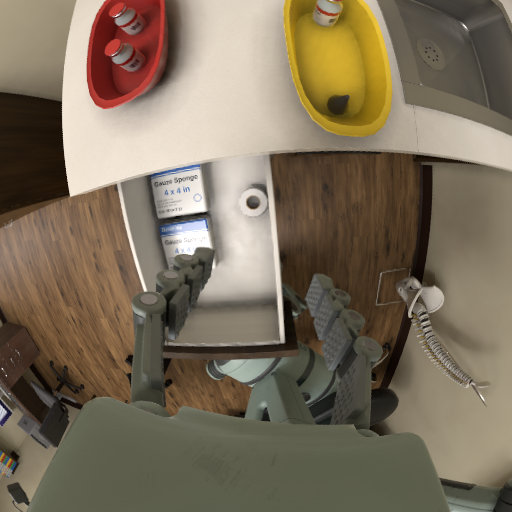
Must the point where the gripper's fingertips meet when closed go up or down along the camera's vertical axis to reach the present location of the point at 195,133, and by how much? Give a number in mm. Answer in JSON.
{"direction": "up", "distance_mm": 147}

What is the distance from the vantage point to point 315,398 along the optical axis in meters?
0.72

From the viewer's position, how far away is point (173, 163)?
22.1 cm

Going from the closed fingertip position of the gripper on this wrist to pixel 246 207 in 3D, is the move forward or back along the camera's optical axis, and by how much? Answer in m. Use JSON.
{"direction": "forward", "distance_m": 0.243}

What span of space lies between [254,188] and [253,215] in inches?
1.87

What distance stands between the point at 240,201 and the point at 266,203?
0.148 feet

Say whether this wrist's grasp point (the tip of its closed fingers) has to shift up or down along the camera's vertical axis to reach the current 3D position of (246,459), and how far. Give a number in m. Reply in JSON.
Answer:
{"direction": "down", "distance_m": 0.016}

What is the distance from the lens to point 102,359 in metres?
1.60

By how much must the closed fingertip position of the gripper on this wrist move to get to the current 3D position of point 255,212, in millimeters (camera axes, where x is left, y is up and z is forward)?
(5, 95, 246)

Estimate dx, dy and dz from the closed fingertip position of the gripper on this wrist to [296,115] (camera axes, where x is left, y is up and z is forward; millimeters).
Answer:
(-37, 162, 51)

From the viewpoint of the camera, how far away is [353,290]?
123.1 centimetres

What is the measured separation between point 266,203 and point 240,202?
45 mm

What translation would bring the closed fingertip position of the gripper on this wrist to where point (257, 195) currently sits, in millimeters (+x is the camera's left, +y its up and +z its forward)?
(1, 123, 235)

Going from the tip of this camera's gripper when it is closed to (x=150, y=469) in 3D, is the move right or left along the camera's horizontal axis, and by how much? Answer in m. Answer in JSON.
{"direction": "left", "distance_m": 0.021}

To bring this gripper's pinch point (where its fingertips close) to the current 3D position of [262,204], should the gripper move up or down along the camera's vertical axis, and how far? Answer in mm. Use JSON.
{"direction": "up", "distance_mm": 108}

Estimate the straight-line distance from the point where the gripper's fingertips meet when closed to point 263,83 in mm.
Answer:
200

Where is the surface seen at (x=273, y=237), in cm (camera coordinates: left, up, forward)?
(-2.4, 2.5, 30.9)

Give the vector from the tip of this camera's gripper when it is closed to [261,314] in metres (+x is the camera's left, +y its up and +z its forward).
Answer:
(-0.007, -0.099, 0.305)

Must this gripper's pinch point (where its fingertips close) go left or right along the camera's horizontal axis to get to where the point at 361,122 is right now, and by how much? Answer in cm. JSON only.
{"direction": "right", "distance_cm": 9.5}

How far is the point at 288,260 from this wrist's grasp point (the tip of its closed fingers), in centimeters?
104.6
